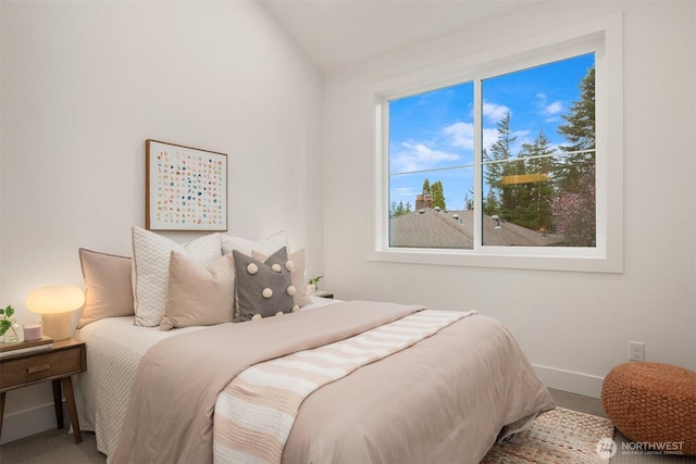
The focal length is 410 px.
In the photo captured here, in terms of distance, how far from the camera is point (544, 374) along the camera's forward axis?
2.86 m

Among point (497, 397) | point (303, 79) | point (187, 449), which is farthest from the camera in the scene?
point (303, 79)

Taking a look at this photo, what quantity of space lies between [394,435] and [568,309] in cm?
212

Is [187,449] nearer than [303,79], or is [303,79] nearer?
[187,449]

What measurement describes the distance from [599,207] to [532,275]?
63 cm

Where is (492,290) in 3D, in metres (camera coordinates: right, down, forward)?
(1.08, 0.44, 3.08)

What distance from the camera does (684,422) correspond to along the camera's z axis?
72.5 inches

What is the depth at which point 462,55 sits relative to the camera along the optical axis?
10.6 feet

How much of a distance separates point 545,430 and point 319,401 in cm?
165

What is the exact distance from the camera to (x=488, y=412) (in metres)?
1.69

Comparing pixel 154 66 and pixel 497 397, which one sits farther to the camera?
pixel 154 66

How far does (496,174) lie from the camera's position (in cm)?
322

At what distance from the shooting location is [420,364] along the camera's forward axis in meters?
1.47

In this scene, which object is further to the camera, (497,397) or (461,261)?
(461,261)

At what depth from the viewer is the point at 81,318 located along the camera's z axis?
2314 millimetres

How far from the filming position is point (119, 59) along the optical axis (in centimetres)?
256

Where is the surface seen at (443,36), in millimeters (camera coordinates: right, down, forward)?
(772, -1588, 3344)

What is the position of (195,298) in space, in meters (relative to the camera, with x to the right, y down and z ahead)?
(-0.78, 0.34, 2.09)

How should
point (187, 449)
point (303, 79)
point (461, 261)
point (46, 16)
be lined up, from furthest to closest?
point (303, 79), point (461, 261), point (46, 16), point (187, 449)

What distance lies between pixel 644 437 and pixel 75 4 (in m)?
3.76

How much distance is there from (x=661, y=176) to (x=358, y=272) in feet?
7.75

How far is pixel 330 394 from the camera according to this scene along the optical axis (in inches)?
46.8

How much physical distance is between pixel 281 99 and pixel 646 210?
9.45ft
